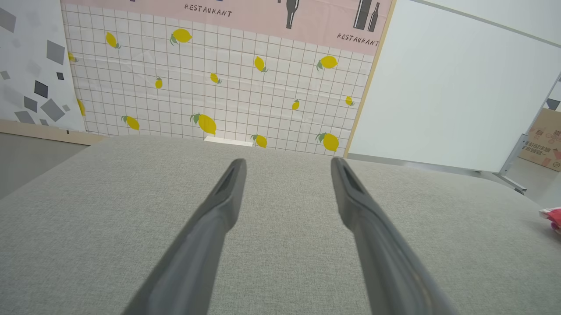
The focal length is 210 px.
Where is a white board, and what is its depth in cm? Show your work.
Location: (464, 79)
Opposite edges: (437, 164), (483, 23)
Span in pixels = √((483 − 437)² + (164 − 23)²) = 148 px
Actual span ≈ 73.9 cm
Depth = focal length × actual span / span in pixels = 210 × 73.9 / 148 = 104.9 cm
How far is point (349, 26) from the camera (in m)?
0.819
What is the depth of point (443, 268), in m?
0.263
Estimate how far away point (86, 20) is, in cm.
77.8
